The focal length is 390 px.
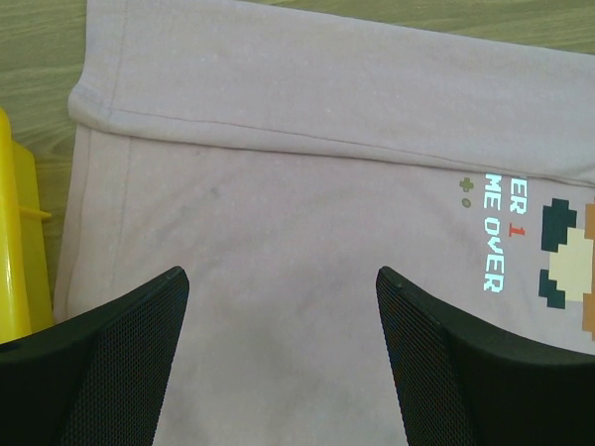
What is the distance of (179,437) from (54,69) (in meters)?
0.265

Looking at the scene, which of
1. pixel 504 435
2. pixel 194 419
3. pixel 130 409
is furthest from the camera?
pixel 194 419

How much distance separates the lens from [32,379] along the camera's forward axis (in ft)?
0.208

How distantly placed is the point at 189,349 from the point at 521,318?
0.234m

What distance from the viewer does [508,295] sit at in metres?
0.279

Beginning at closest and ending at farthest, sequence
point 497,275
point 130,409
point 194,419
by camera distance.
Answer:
1. point 130,409
2. point 194,419
3. point 497,275

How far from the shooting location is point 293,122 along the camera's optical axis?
27.7cm

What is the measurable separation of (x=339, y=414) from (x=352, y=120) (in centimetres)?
20.5

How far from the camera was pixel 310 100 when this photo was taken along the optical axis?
28.0cm

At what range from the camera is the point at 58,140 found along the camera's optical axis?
26.4cm

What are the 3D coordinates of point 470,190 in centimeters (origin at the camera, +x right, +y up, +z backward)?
(12.8, 2.4, -28.6)

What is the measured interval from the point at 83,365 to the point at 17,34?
294 millimetres

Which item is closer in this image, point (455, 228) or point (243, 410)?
point (243, 410)

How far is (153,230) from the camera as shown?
10.29 inches

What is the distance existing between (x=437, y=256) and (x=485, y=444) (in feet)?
0.721

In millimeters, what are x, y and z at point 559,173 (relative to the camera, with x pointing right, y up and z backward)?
(198, 37, -291)

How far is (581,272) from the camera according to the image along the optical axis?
0.943 ft

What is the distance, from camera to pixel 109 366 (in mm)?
89

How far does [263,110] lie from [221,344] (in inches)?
6.45

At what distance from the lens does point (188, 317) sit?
0.257 metres

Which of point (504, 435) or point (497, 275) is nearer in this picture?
point (504, 435)

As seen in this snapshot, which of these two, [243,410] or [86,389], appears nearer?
[86,389]

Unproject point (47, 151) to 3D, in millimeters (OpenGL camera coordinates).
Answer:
(-171, 49, -262)
